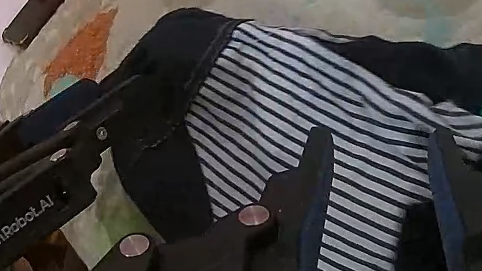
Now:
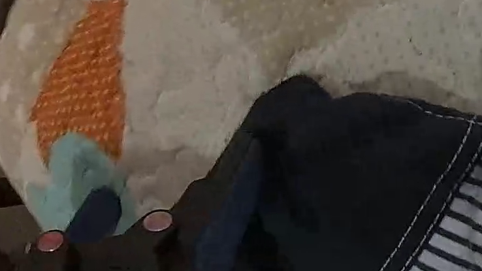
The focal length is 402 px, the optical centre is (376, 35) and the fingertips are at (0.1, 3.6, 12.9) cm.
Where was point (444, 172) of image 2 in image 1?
[211, 44]
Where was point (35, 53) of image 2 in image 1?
[57, 40]
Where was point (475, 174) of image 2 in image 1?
[231, 44]
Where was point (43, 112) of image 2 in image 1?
[53, 67]
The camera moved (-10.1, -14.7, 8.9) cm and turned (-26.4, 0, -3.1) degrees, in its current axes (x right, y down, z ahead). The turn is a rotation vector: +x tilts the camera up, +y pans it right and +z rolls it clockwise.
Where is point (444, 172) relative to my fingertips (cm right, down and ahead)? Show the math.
In image 1: (211, 44)
Lens distortion: noticeable, but triangulation still works here
With the camera's turn undone = (211, 44) rotated by (26.4, 0, 3.1) degrees = (198, -164)
Shift in y = -164 - 172 = -336 px
Pixels from centre = -164 - 35 = -199 px
Depth = (focal length * move down - pixels from centre * move ahead) / shift = (402 * (-14.7) - (-199) * 8.9) / (-336) = (-5909.4 - (-1771.1)) / (-336) = -4138.3 / (-336) = 12.3 cm
Right of the camera ≈ 2.2 cm
Down from the camera ≈ 4.4 cm
From the fingertips = (right, down, depth) - fingertips = (2.2, 4.4, 12.3) - (0.1, 3.6, 12.9) = (2.1, 0.8, -0.6) cm
If I closed now, would that point be between the fingertips? maybe
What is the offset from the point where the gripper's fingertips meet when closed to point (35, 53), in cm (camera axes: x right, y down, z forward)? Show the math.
In image 1: (57, 40)
Lens distortion: noticeable, but triangulation still works here
With the camera's turn undone = (57, 40) rotated by (26.4, 0, 3.1) degrees = (24, -179)
Shift in y = -179 - 53 = -232 px
Pixels from centre = -179 - 35 = -214 px
Depth = (focal length * move down - pixels from centre * move ahead) / shift = (402 * (-14.7) - (-214) * 8.9) / (-232) = (-5909.4 - (-1904.6)) / (-232) = -4004.8 / (-232) = 17.3 cm
Right of the camera ≈ -20.1 cm
Down from the camera ≈ 1.1 cm
From the fingertips = (right, down, depth) - fingertips = (-20.1, 1.1, 17.3) - (0.1, 3.6, 12.9) = (-20.2, -2.5, 4.4) cm
If I closed now, would that point be between the fingertips? no
